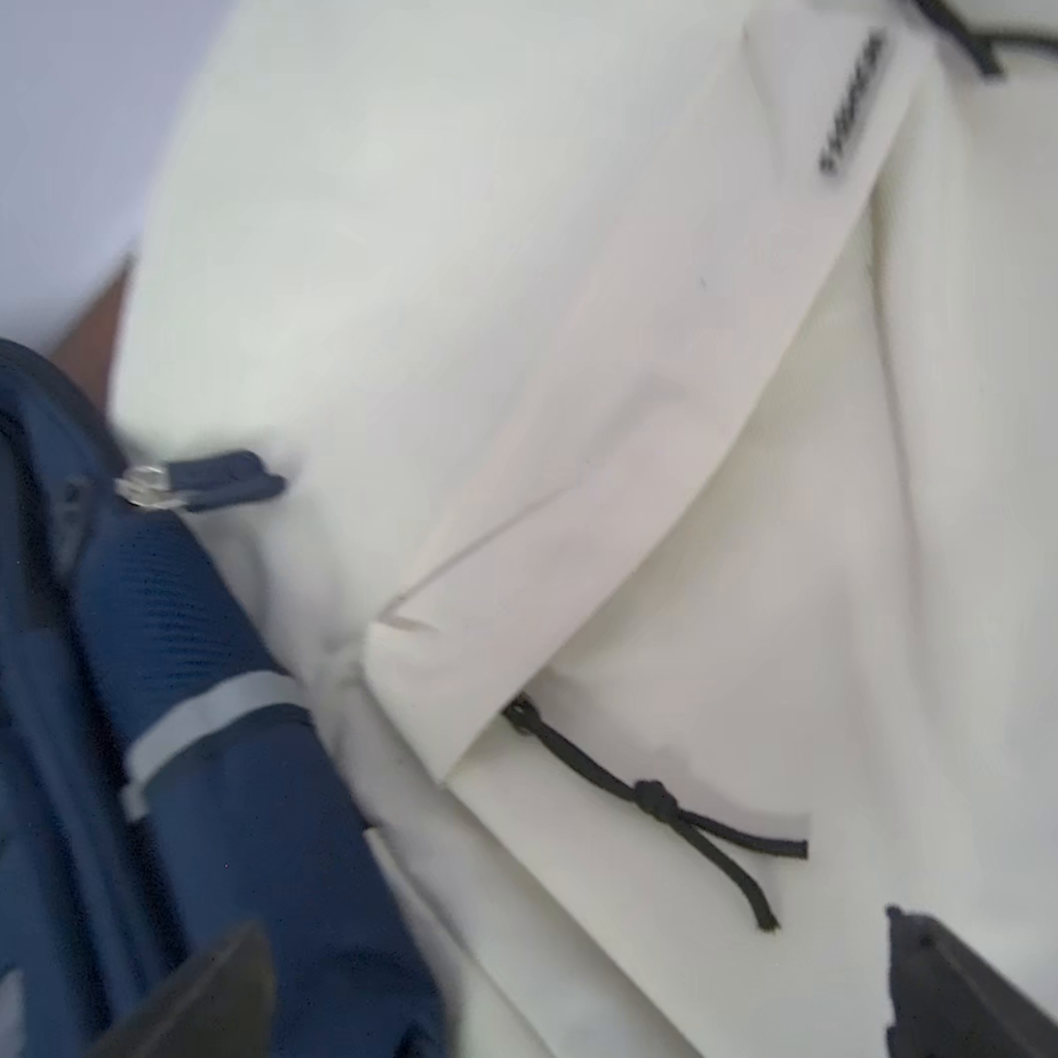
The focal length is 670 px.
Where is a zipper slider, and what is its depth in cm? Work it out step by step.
Pixel: (217, 482)
Edge pixels: (119, 496), (274, 473)
Size in pixels = √((274 − 119)² + (496 − 473)²) = 157 px
Physical size ≈ 5.1 cm
Depth = focal length × physical size / size in pixels = 670 × 5.1 / 157 = 21.8 cm
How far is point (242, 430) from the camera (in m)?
0.252
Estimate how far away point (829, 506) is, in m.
0.181
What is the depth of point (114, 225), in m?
0.325
